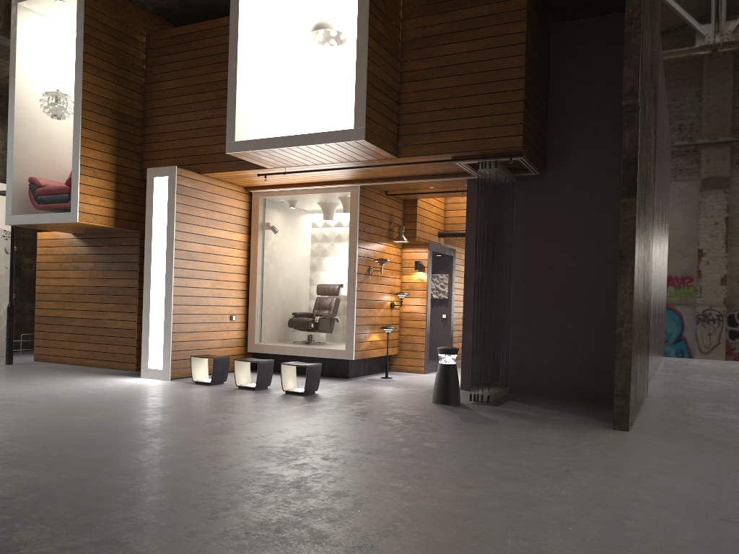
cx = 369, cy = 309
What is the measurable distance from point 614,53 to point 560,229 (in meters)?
2.37

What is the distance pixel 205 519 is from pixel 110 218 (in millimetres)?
7333

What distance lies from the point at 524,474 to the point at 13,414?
4.86m

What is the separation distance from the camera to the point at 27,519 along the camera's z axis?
333 cm

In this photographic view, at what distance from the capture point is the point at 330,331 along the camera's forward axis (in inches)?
441

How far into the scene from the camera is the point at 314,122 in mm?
9628

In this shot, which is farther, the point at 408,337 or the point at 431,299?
the point at 431,299

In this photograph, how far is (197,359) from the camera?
29.6 ft

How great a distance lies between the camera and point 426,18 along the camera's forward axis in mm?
7988

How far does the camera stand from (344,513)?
3.59 m

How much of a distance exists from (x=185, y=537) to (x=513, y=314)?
6512 mm

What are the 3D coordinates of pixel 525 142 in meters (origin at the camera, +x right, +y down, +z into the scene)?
(1.85, -1.98, 7.59)

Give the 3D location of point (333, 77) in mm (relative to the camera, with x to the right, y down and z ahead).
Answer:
(-541, -3438, 9491)

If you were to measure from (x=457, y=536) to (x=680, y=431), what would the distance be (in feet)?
13.6

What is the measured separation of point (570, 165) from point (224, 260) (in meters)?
5.38

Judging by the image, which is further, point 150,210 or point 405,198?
point 405,198

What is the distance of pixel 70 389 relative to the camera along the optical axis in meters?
7.96

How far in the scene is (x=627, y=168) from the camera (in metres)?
6.38

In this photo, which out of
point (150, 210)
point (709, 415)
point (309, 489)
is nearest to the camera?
point (309, 489)

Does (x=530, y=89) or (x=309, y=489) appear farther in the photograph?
(x=530, y=89)

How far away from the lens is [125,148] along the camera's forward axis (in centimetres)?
983

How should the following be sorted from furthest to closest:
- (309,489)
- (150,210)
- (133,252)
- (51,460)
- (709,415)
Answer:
(133,252) > (150,210) > (709,415) > (51,460) > (309,489)

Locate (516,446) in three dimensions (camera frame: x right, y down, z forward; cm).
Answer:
(126, 118, 550)
